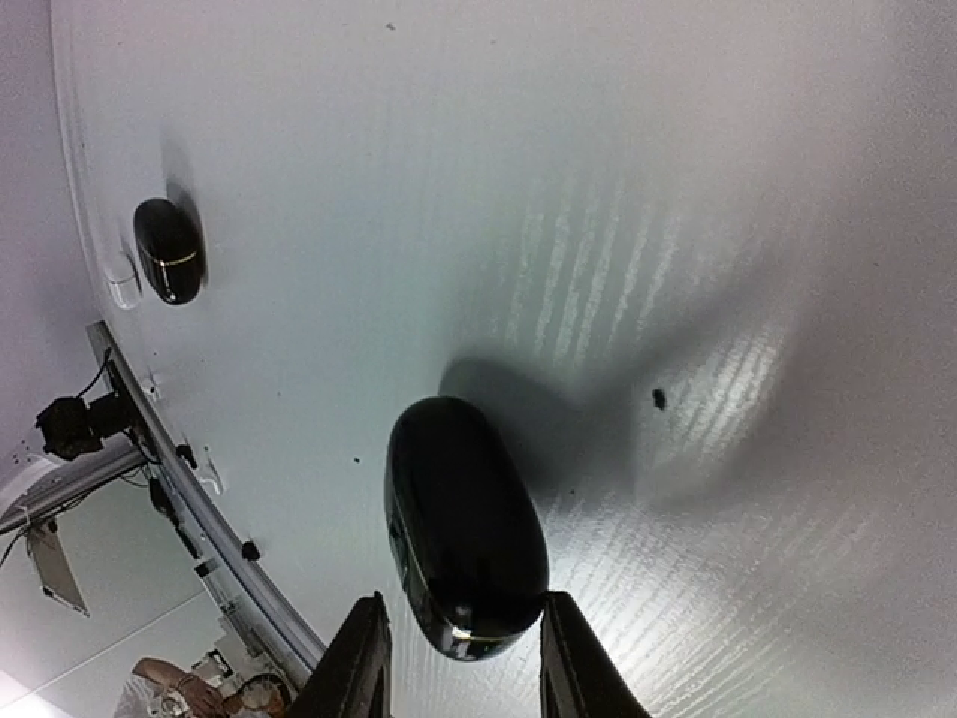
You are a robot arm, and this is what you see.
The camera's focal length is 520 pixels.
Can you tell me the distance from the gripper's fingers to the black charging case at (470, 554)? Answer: The gap is 0.9 inches.
